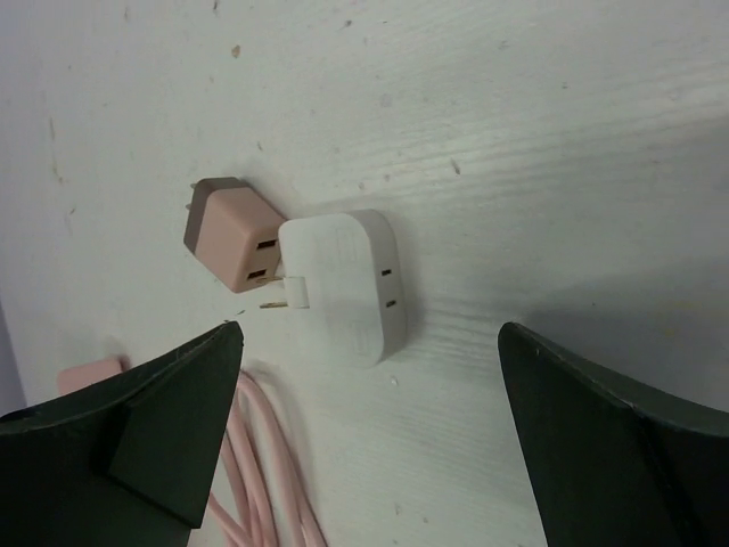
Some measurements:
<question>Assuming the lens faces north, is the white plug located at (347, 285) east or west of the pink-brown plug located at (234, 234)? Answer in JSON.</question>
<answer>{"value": "east"}</answer>
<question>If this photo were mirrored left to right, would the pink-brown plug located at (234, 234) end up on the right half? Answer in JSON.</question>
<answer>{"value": "yes"}</answer>
